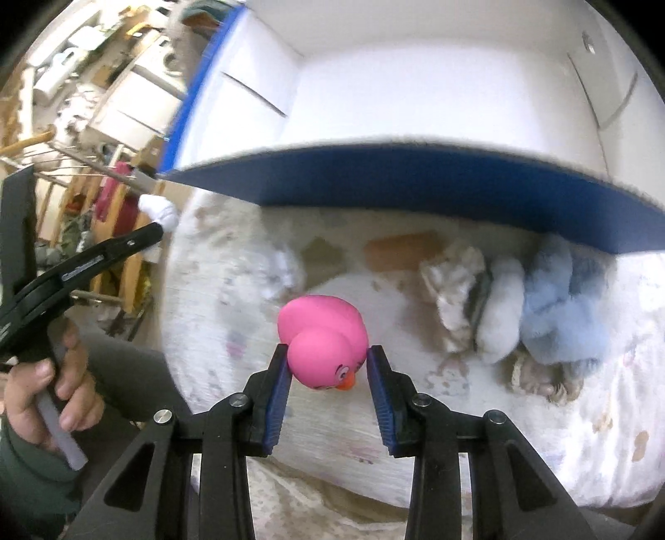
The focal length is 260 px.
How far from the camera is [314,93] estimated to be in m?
0.216

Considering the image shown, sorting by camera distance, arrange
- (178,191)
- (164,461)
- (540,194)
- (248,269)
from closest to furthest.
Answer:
(164,461), (540,194), (248,269), (178,191)

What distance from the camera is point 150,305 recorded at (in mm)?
1193

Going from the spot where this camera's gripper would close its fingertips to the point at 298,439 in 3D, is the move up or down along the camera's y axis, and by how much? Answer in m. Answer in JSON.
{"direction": "down", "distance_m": 0.085}

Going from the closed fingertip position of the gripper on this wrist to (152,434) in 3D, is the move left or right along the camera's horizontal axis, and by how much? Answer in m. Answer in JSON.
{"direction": "left", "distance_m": 0.053}

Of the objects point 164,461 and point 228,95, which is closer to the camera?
point 164,461

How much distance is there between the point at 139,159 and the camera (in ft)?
4.611

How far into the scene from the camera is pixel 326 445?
0.168 m

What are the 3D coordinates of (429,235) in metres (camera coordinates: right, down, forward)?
(0.069, -0.037, 0.166)

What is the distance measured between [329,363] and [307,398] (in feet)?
0.328

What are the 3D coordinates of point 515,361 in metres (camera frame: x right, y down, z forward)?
(0.110, 0.044, 0.118)

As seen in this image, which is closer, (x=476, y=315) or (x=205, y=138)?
(x=476, y=315)

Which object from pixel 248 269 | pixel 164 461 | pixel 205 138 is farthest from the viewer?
pixel 248 269

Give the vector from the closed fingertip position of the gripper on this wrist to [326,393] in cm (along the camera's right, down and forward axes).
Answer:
(-0.4, 4.1, 4.7)

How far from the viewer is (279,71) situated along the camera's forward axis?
203 millimetres

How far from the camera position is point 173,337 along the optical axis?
0.871 ft

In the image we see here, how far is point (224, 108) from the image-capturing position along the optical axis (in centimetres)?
16.7

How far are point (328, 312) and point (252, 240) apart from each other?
15.3 cm

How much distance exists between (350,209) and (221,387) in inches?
7.81

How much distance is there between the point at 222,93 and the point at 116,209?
1466mm

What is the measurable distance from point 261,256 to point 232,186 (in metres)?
0.079

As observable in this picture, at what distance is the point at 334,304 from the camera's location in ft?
0.393

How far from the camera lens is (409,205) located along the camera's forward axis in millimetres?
152

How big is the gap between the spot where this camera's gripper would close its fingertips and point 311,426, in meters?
0.085

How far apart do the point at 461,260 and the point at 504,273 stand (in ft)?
0.088

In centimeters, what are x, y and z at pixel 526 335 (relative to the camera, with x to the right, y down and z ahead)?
(9.6, 2.3, 9.7)

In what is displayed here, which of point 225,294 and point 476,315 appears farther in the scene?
point 225,294
